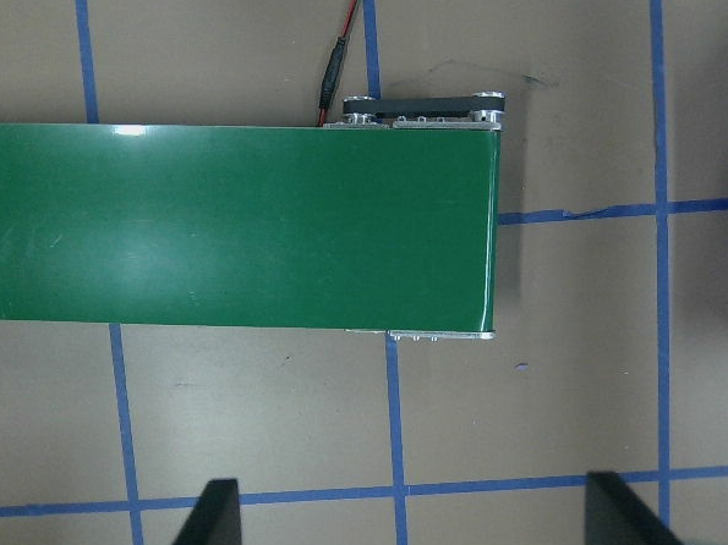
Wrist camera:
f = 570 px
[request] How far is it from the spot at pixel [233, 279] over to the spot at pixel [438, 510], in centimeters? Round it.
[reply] 29 centimeters
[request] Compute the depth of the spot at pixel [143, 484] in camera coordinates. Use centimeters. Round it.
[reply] 52 centimeters
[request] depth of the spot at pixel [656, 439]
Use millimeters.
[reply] 505 millimeters
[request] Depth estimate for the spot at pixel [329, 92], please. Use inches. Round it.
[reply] 19 inches
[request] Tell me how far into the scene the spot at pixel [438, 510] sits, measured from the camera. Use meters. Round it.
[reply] 0.52 meters
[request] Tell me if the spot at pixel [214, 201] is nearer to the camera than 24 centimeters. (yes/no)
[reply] no
